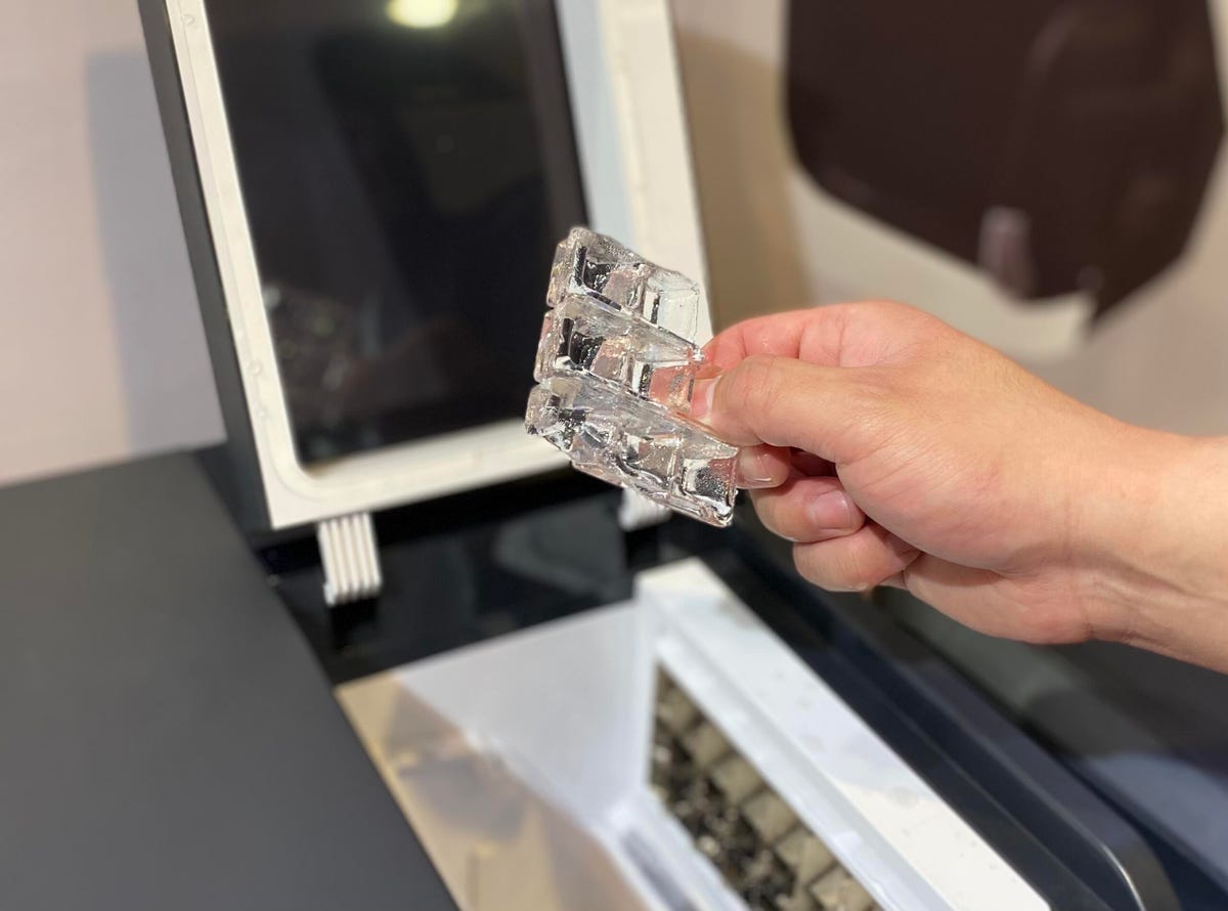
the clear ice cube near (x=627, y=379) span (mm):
90
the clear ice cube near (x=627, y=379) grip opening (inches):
2.2
